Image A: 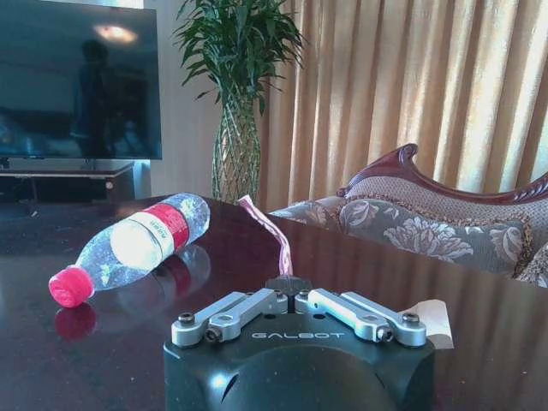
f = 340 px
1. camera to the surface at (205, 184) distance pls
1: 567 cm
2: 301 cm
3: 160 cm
2
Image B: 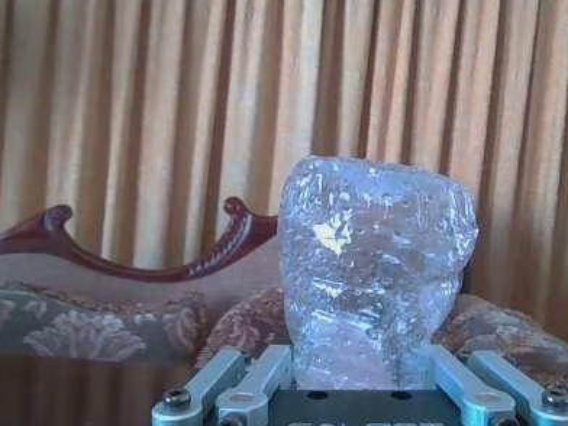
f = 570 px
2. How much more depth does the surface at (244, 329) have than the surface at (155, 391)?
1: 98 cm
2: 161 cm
1
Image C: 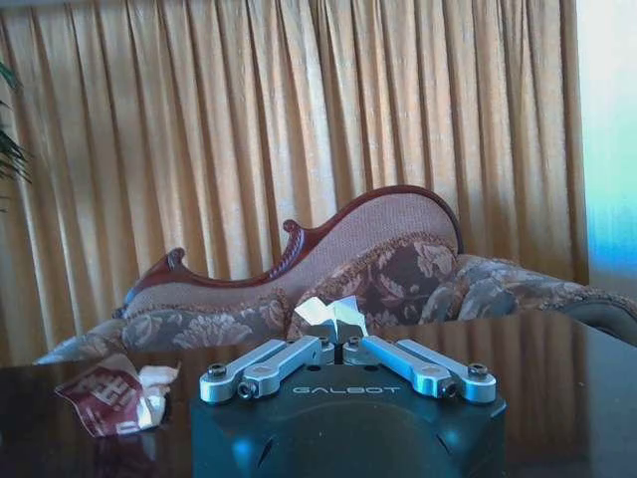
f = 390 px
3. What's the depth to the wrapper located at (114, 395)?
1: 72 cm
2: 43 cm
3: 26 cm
2
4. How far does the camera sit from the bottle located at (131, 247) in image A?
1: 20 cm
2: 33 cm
2
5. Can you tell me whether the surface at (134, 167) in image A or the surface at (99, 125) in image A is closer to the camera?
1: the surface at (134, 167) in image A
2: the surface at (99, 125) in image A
2
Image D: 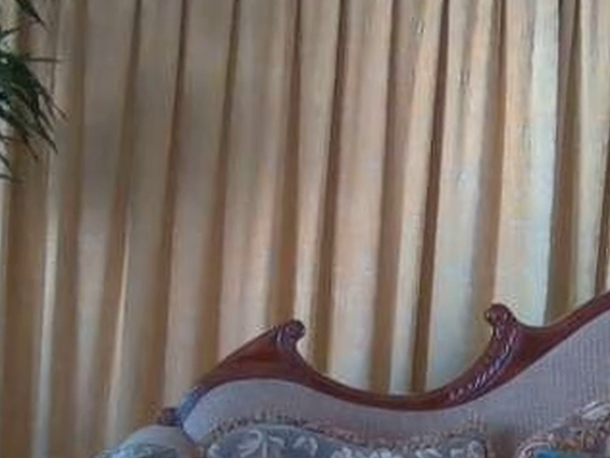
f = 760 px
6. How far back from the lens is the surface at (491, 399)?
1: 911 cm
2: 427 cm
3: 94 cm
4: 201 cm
4
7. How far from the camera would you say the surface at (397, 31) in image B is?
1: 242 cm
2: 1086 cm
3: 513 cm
1
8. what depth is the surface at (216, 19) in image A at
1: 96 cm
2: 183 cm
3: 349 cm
2
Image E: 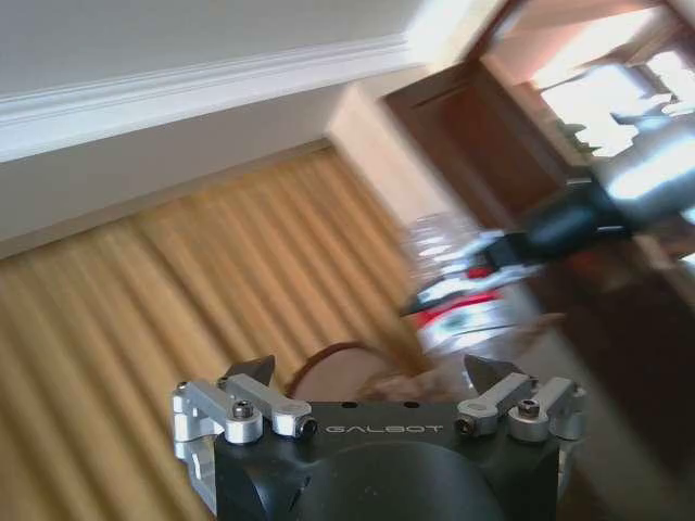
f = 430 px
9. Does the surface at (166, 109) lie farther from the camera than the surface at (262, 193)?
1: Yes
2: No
2
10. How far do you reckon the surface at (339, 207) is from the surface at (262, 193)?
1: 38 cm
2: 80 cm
1
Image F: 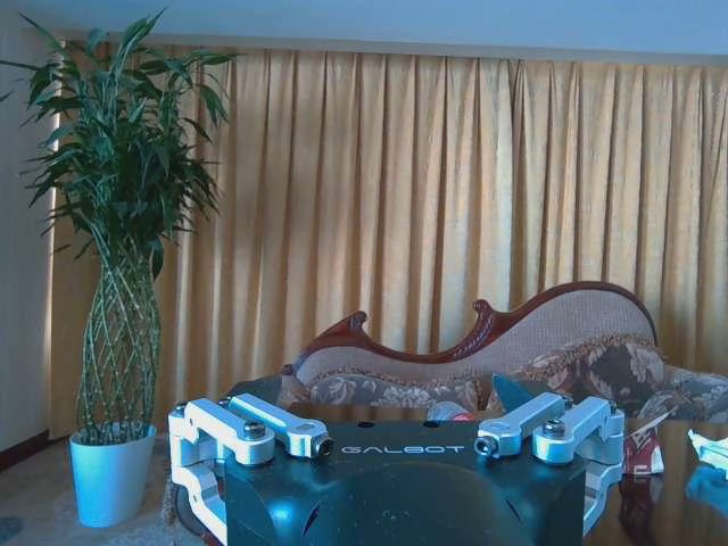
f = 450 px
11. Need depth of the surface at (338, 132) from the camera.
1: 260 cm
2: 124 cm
1
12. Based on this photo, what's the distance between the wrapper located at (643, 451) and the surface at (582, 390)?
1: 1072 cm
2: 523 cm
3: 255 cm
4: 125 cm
4
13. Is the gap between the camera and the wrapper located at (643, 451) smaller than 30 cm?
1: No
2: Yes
1
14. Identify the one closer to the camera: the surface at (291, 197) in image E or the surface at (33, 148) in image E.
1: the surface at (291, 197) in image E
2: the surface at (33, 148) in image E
2
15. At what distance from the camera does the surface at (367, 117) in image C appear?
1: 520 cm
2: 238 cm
2
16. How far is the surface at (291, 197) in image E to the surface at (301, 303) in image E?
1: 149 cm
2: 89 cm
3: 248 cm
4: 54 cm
4
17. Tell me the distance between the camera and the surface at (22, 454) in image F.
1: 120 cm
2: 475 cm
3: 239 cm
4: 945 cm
3
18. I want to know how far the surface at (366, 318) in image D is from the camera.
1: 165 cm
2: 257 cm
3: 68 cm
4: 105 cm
2
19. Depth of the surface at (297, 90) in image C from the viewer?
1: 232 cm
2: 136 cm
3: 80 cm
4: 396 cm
1
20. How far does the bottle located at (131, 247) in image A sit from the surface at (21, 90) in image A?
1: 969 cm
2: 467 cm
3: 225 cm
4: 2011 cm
3
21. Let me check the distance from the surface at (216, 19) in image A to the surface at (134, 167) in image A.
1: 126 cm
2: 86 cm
1
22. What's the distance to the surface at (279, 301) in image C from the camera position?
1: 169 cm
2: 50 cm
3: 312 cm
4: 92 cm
1
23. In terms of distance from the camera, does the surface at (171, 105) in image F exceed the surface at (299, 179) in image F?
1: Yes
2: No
2
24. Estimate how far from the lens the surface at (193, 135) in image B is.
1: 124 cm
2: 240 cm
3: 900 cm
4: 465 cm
2
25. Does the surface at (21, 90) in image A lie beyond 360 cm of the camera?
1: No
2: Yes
1
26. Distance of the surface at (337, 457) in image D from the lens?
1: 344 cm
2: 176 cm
2
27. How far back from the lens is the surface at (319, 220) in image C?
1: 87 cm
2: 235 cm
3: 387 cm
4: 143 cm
2
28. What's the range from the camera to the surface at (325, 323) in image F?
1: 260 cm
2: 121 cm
1
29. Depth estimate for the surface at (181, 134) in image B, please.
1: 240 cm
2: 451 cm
1
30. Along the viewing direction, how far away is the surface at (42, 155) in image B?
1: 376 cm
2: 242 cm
2
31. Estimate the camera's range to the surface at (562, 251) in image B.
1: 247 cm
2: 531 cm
1
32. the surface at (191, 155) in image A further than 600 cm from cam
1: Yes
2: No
2
